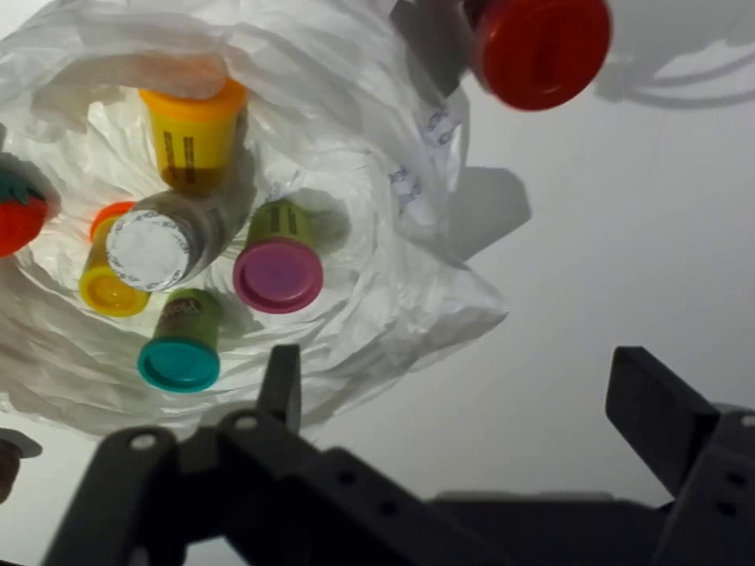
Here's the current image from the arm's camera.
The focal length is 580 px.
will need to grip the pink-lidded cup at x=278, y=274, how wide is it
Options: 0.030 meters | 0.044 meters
0.044 meters

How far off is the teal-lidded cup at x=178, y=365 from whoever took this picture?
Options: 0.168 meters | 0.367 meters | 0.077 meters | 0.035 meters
0.367 meters

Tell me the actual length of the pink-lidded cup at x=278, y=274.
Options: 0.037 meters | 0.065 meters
0.065 meters

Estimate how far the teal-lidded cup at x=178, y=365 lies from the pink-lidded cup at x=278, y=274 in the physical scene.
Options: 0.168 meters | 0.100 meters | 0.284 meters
0.100 meters

